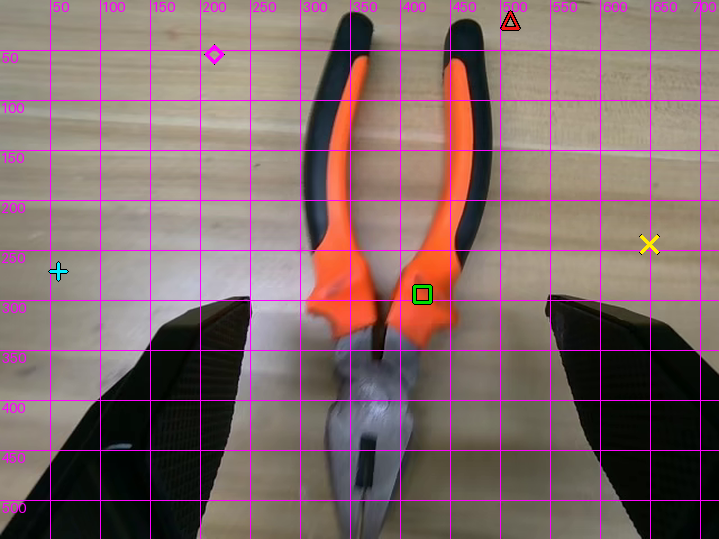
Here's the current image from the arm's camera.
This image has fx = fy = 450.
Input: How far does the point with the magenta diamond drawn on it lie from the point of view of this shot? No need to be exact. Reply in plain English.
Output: 160mm or so.
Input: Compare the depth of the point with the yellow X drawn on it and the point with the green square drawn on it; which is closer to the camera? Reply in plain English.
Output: The point with the green square drawn on it is closer.
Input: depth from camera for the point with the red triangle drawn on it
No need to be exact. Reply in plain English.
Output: Roughly 164mm.
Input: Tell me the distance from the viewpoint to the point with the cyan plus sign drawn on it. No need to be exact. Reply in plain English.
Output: Somewhere near 144mm.
